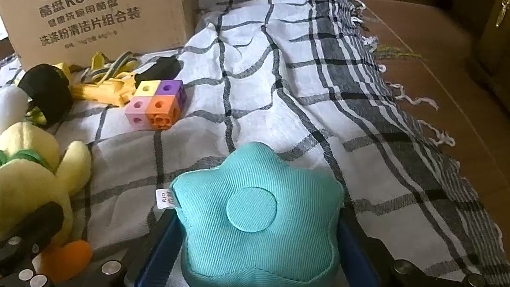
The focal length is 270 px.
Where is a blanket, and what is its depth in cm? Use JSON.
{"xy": [278, 67], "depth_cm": 21.1}
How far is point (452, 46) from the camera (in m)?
0.33
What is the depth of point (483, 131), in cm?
20.9
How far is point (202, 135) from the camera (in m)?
0.19
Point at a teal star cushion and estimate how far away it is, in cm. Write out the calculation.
Position in the image: (258, 218)
Edge pixels: (182, 224), (337, 217)
Apparent span = √((337 − 182)² + (224 − 217)²) = 155 px
Actual span ≈ 6.1 cm
Depth = focal length × actual span ÷ apparent span = 270 × 6.1 ÷ 155 = 10.6 cm
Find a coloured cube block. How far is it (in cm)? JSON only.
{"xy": [163, 113], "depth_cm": 19.5}
